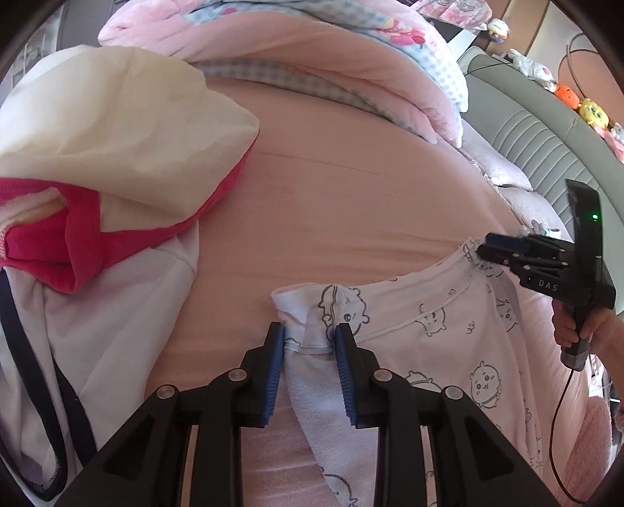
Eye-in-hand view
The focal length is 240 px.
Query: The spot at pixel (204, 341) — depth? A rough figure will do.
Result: 12cm
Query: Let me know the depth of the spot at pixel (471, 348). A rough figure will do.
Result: 16cm
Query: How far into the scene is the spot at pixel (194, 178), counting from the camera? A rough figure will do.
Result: 14cm
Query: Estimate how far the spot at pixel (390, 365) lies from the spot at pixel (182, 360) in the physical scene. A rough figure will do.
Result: 12cm
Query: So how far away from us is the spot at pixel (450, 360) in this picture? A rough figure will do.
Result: 15cm
